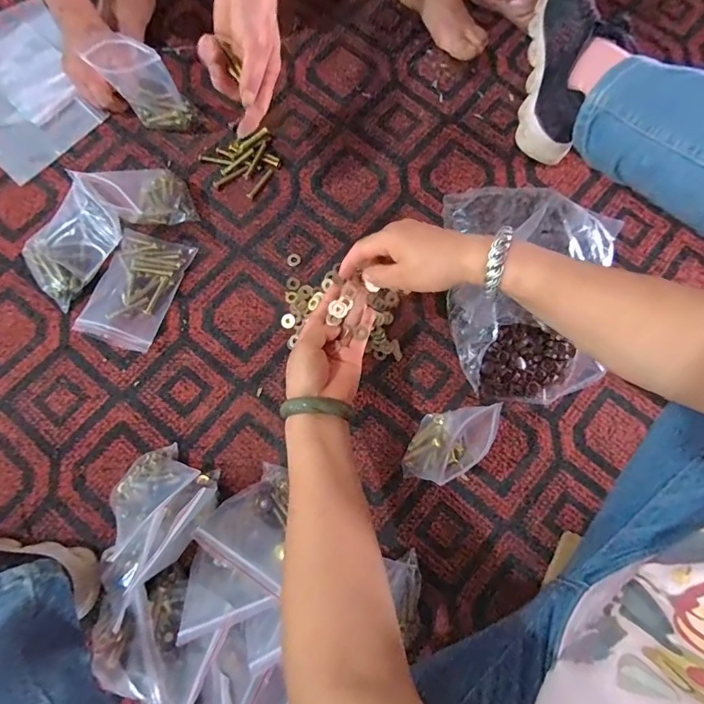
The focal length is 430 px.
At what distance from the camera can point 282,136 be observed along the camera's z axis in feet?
1.943

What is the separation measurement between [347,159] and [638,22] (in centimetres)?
50.7

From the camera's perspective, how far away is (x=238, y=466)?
19.76 inches

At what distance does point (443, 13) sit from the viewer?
1.886ft

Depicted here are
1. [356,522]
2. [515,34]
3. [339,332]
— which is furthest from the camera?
[515,34]

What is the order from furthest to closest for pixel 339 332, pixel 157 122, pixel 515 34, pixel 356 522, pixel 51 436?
pixel 515 34 > pixel 157 122 > pixel 51 436 > pixel 339 332 > pixel 356 522

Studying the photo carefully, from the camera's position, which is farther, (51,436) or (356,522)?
(51,436)

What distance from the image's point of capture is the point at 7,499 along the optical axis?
0.484m

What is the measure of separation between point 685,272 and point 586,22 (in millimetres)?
339

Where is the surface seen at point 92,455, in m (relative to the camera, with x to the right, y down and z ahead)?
(-0.304, 0.121, 0.501)

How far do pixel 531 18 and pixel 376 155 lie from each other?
0.292 metres

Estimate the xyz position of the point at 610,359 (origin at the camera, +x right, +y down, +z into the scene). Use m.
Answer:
(0.209, 0.006, 0.346)

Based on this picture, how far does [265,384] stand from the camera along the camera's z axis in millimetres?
525

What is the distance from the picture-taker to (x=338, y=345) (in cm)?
44.4

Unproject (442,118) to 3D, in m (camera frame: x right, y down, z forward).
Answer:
(0.128, -0.333, 0.610)

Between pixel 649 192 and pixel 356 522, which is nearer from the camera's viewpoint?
pixel 356 522

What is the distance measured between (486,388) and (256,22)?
17.88 inches

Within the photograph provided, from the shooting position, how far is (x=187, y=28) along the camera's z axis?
616 mm

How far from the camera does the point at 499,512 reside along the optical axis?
499 mm

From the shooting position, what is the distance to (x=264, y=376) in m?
0.528

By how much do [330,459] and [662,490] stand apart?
0.949 ft

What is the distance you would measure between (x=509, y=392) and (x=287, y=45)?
22.83 inches

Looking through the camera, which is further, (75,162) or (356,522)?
(75,162)
